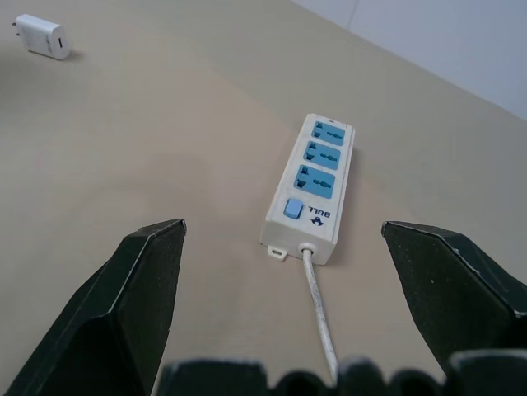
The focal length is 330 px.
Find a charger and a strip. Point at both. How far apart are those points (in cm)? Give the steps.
Charger: at (41, 36), depth ≈ 37.9 cm
Strip: at (310, 184), depth ≈ 27.0 cm
Difference across the image ≈ 34.9 cm
Depth difference = 37.9 − 27.0 = 10.9 cm
Straight-line distance = √(difference across the image² + depth difference²) = √(34.9² + 10.9²) = 36.6 cm
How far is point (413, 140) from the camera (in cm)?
43.9
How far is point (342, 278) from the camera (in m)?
0.261
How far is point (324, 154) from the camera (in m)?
0.302
